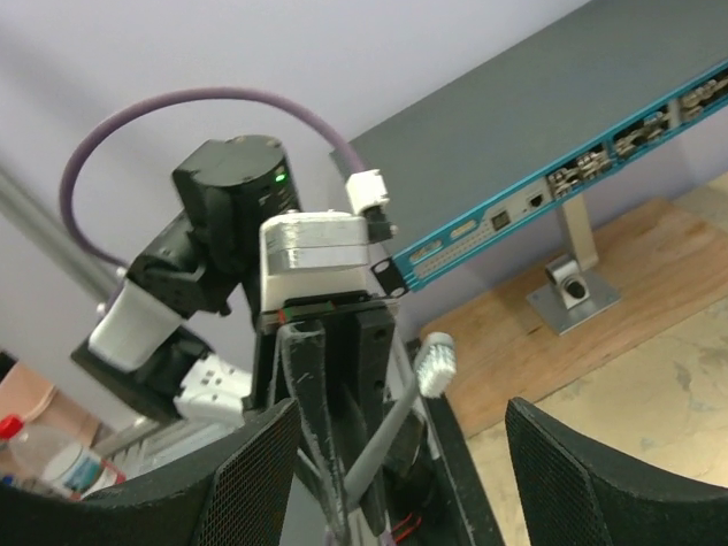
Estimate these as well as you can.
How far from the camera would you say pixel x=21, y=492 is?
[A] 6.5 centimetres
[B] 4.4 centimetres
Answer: B
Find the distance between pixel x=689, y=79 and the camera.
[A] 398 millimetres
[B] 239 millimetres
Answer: A
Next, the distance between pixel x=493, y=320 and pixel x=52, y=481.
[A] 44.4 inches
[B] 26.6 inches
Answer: B
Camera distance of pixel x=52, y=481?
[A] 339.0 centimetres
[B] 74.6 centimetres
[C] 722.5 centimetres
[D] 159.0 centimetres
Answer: B
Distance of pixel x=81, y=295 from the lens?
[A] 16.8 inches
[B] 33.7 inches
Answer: B
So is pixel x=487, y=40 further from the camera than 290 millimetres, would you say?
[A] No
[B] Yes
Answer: B
